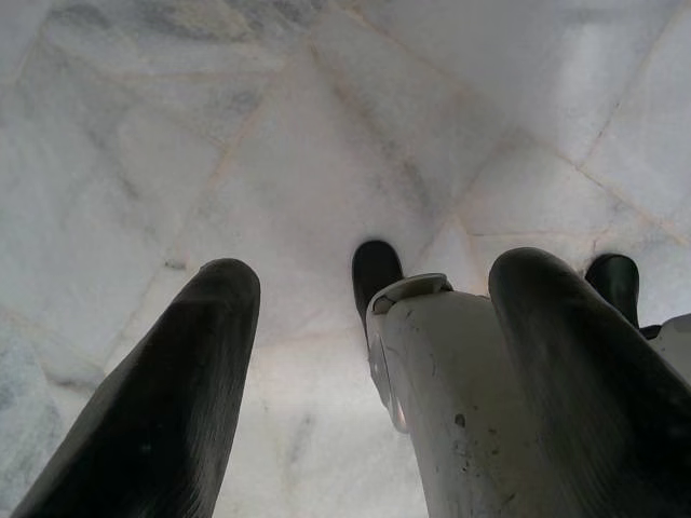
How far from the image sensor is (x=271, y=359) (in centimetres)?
64.3

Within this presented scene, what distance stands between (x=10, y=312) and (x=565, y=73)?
882 mm

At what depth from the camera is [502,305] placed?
97 mm

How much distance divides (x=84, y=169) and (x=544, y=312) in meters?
0.712

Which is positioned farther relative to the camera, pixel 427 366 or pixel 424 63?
pixel 424 63

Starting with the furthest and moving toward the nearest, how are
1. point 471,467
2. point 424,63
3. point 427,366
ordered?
1. point 424,63
2. point 427,366
3. point 471,467

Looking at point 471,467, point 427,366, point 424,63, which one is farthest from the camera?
point 424,63

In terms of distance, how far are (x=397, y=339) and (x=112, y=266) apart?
1.875 feet

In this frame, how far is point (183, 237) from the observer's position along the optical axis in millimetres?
637

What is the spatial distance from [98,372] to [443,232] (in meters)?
0.556

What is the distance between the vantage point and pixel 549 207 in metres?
0.608

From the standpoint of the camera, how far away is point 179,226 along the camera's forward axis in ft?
2.083

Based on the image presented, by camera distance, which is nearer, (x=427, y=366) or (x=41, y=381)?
(x=427, y=366)

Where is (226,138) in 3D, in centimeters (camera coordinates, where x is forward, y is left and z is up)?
(61.8, 17.2, 16.9)

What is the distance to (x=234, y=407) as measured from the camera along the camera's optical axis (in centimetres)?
8.5

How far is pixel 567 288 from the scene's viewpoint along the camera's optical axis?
82 millimetres

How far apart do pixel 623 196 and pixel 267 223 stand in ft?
1.636

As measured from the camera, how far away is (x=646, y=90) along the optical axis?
0.600m

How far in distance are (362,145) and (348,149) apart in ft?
0.067

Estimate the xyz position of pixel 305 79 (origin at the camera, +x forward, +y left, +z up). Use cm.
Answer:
(60.4, 6.0, 24.8)

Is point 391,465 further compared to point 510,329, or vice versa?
point 391,465

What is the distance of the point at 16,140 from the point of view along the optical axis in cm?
64.4

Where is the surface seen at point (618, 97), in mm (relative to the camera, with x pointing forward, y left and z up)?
(601, -372, 223)
